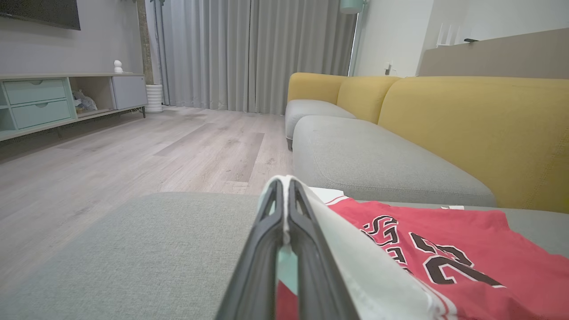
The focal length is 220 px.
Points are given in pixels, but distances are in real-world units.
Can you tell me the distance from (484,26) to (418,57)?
41.8cm

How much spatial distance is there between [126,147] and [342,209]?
1808mm

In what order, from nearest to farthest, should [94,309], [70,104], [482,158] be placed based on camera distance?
1. [94,309]
2. [482,158]
3. [70,104]

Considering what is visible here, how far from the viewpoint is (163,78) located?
11.084 feet

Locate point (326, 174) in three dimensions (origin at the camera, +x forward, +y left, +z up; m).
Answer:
(0.642, -0.124, -0.016)

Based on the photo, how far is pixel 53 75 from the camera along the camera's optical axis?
1.40 meters

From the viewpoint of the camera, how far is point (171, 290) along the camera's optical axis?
0.22m

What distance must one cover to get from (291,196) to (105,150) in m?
1.96

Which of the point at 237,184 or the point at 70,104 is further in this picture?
the point at 70,104

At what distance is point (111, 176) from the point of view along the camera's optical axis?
3.908 feet

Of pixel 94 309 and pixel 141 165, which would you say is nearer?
pixel 94 309

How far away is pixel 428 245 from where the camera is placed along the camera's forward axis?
0.869 feet

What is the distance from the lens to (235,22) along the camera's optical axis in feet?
10.30

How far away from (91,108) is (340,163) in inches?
95.21

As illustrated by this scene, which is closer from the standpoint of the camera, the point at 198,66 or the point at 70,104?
the point at 70,104

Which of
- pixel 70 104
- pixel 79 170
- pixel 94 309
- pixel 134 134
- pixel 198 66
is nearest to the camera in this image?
pixel 94 309

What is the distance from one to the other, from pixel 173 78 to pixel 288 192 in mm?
3993

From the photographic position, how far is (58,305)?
0.650ft

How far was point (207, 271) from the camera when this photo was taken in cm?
24.3

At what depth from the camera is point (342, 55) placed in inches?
131.57

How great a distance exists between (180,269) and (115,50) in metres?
3.20

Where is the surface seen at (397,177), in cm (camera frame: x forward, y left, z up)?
(62.3, -32.7, -2.4)

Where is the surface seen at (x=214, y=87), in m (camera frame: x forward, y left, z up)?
(3.451, 1.105, 1.311)
